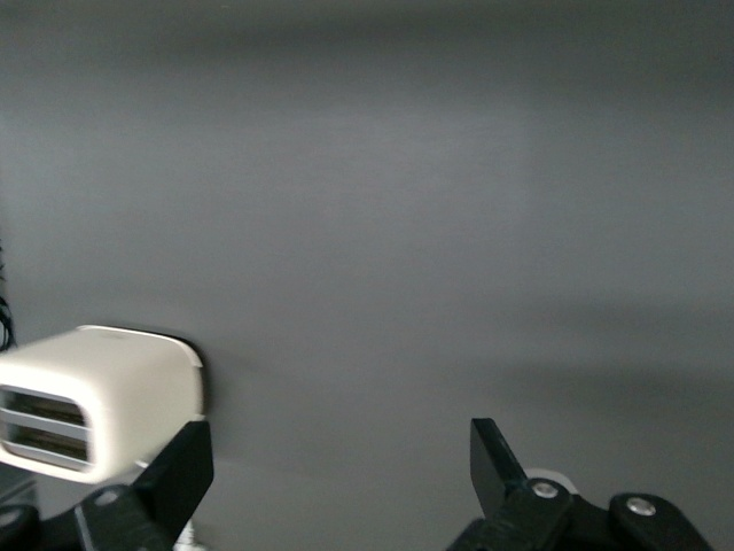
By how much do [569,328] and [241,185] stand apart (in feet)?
1.361

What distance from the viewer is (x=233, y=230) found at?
565 mm

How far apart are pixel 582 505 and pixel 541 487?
12 mm

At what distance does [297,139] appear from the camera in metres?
0.519

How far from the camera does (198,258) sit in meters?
0.587

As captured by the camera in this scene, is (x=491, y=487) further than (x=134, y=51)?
No

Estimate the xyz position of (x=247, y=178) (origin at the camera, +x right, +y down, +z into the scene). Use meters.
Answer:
(-0.152, -0.125, 0.547)

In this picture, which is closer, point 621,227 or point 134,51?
point 621,227

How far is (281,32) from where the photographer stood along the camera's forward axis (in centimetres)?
50.4

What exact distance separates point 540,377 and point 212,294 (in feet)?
1.371

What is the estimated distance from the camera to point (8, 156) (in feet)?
2.156

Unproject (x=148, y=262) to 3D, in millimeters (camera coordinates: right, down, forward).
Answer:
(-308, -25, 613)

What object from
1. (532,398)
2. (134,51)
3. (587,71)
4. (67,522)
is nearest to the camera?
(67,522)

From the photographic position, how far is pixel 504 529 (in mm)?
86

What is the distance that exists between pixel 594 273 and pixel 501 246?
3.77 inches

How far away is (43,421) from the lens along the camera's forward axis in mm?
501

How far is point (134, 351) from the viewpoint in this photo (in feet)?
1.835

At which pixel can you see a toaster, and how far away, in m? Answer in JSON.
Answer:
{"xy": [99, 412], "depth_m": 0.458}
